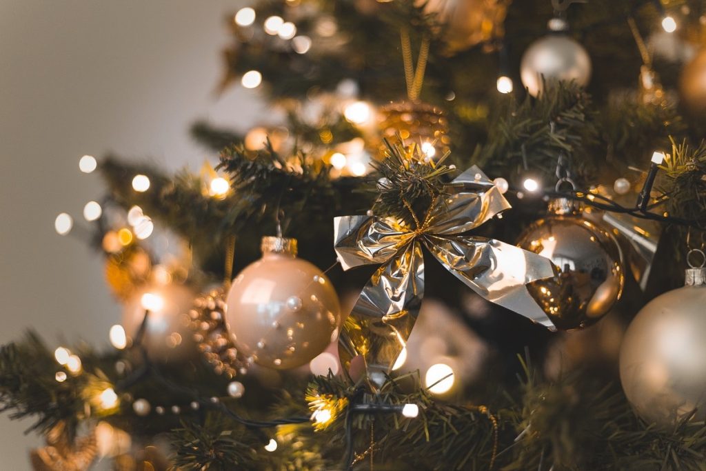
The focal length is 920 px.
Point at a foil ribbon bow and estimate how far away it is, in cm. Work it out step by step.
Position in the image: (406, 267)
Edges: (340, 333), (509, 206)
Apparent size = √((509 - 340)² + (333 - 206)²) = 211 px
Physical size ≈ 10.6 cm
Depth = focal length · physical size / apparent size = 920 · 10.6 / 211 = 46.2 cm
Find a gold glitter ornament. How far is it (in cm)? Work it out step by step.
Position in the image: (576, 266)
Edges: (557, 198), (589, 324)
Apparent size = √((589 - 557)² + (324 - 198)²) = 130 px
Physical size ≈ 6.7 cm
Depth = focal length · physical size / apparent size = 920 · 6.7 / 130 = 47.4 cm
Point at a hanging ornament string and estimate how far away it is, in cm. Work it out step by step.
Position in the image: (409, 66)
Edges: (407, 29), (415, 100)
Apparent size = √((415 - 407)² + (100 - 29)²) = 71 px
Physical size ≈ 4.7 cm
Depth = focal length · physical size / apparent size = 920 · 4.7 / 71 = 60.9 cm
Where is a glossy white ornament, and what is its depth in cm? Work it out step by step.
Position in the image: (282, 307)
Edges: (276, 237), (287, 369)
Apparent size = √((287 - 276)² + (369 - 237)²) = 132 px
Physical size ≈ 7.0 cm
Depth = focal length · physical size / apparent size = 920 · 7.0 / 132 = 48.8 cm
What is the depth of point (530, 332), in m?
0.602
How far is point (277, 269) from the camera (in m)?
0.495
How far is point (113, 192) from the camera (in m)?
0.638
